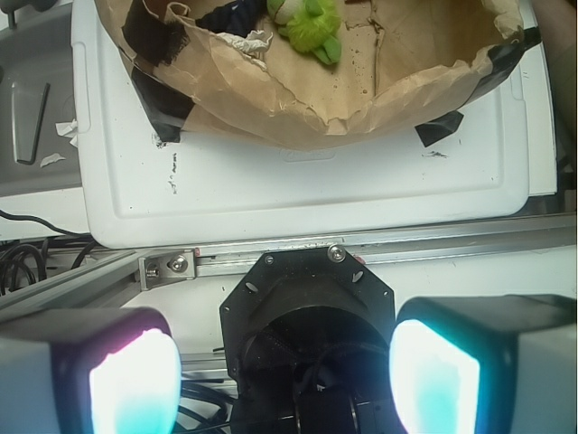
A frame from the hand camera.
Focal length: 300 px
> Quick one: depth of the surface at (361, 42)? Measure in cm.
Around 26.6 cm
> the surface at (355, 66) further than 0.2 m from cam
Yep
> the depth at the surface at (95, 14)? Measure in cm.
Around 27.1 cm
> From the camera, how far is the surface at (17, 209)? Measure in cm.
Around 28.0 cm
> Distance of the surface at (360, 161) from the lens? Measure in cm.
Around 27.0 cm
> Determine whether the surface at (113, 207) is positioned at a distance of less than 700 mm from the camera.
Yep
